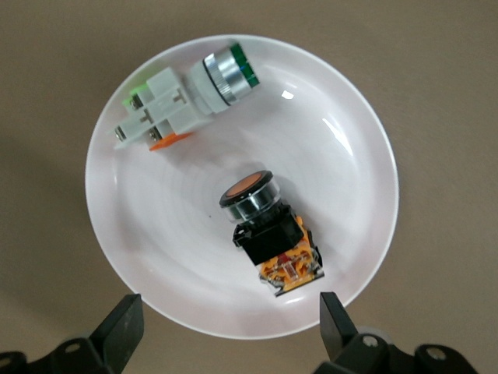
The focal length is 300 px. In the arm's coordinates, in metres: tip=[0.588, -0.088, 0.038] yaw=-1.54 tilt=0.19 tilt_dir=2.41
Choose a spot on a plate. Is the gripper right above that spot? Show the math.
Plate: pixel (306, 128)
Going straight down, the gripper lands at: (241, 261)
Offset right in the picture: about 0.040 m
Offset up in the picture: about 0.088 m
Picture right, in the arm's axes = (cos(yaw), sin(yaw)) = (cos(-1.54), sin(-1.54)) = (0.031, -1.000)
Picture up, in the arm's axes = (-sin(yaw), cos(yaw)) = (1.000, 0.031)
Move = offset right * picture right + offset up * picture up = 0.040 * (0.031, -1.000) + 0.088 * (1.000, 0.031) = (0.089, -0.037) m
Target = tip + move = (0.588, -0.088) + (0.089, -0.037) = (0.677, -0.125) m
Distance to move = sqrt(0.089^2 + (-0.037)^2) = 0.096 m
Lined up (within 0.02 m)? 0.096 >= 0.02, so no
